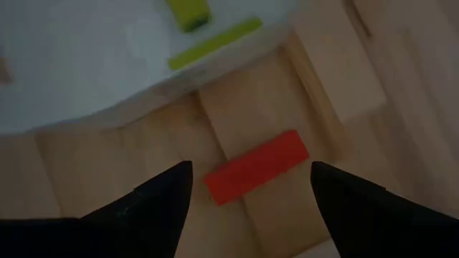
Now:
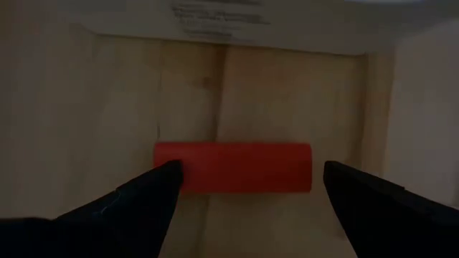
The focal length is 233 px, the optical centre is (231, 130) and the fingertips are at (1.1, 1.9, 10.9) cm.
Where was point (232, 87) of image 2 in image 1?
[214, 113]
